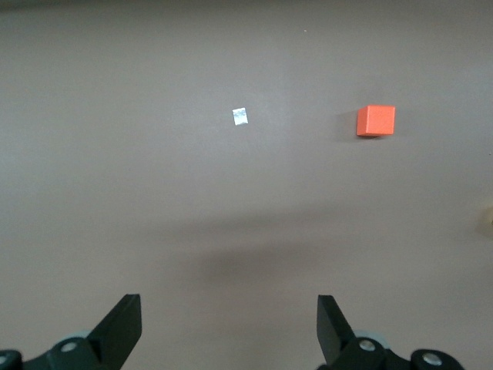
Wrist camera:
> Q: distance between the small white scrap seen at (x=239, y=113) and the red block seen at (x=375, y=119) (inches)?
9.6
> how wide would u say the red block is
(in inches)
2.5
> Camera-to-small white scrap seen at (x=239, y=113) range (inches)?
22.2
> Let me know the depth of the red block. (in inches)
20.4
